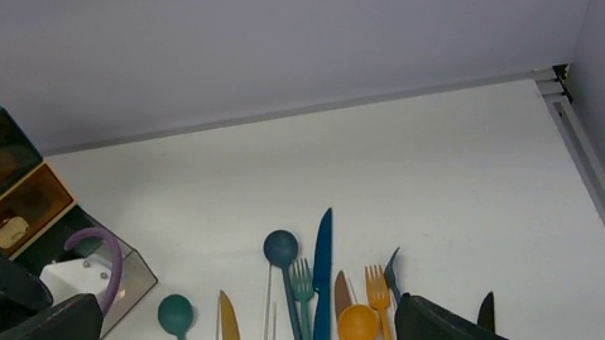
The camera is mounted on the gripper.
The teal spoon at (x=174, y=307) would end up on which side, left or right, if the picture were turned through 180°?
right

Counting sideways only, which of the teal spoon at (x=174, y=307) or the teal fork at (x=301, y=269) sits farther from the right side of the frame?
the teal spoon

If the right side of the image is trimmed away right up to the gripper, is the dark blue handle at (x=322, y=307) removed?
yes

